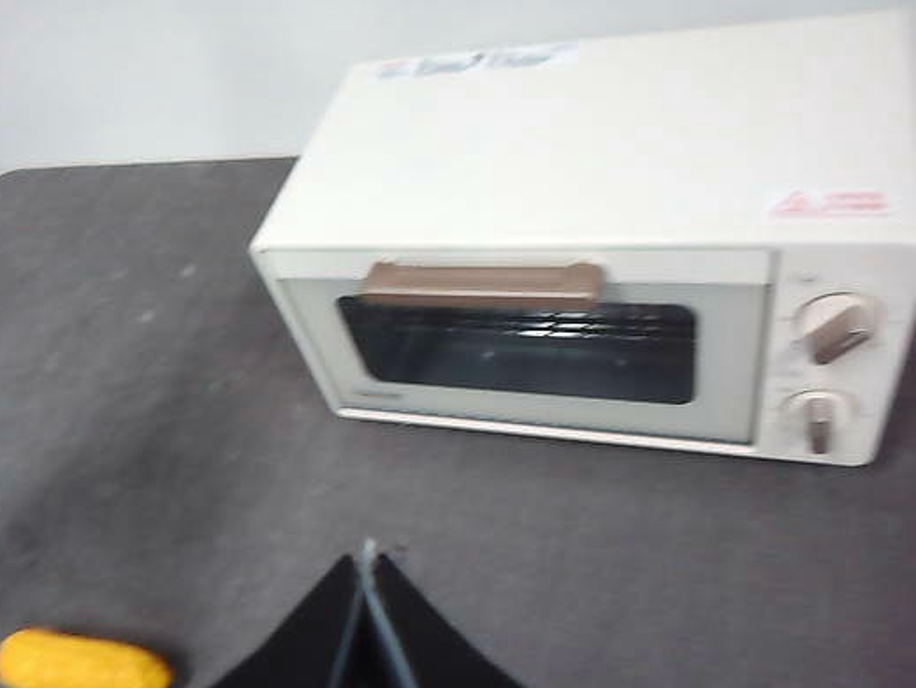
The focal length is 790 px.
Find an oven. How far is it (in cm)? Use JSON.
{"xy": [591, 238], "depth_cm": 41.4}
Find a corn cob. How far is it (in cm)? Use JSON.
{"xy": [81, 666], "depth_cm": 52.9}
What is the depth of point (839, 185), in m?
0.387
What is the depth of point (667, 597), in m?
0.493
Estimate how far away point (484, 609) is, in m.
0.520
